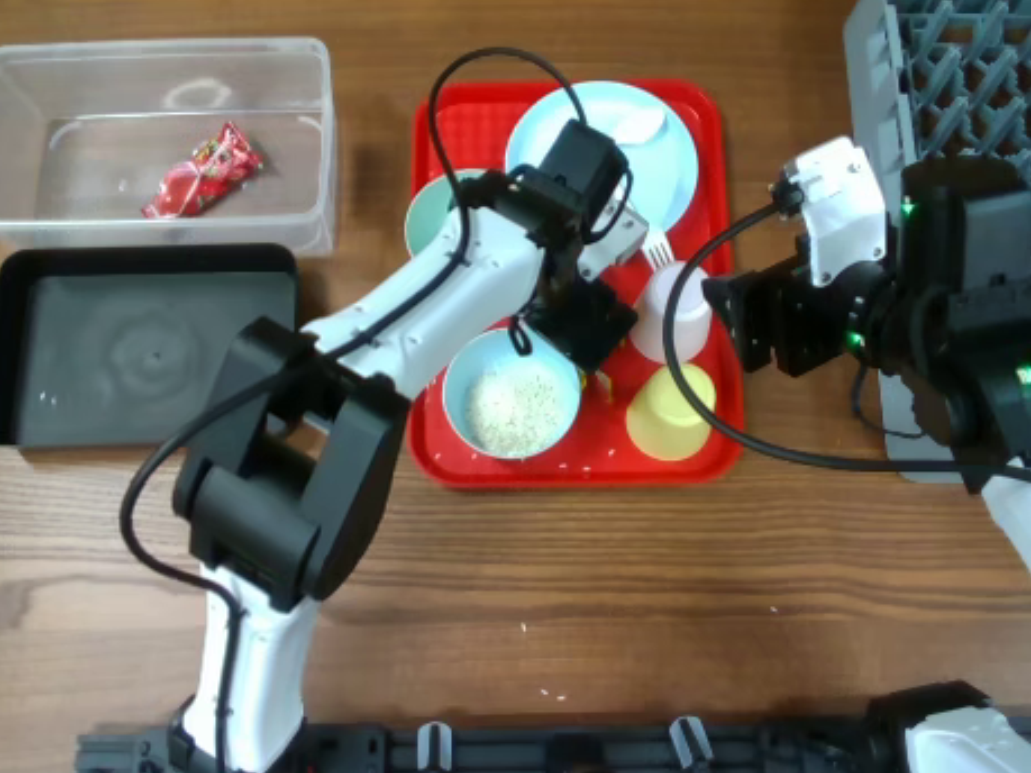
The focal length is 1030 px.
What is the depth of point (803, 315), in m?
0.633
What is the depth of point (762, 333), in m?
0.650
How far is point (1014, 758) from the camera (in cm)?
60.1
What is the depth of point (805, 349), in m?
0.643
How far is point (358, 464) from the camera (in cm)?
49.0
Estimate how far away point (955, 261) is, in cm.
52.1
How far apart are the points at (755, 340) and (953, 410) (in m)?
0.171
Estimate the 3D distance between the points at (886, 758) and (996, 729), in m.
0.081
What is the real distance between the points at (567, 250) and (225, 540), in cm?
27.8
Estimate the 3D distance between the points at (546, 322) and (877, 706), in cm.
37.6
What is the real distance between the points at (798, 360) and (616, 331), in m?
0.221
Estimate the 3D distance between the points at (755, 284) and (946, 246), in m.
0.131
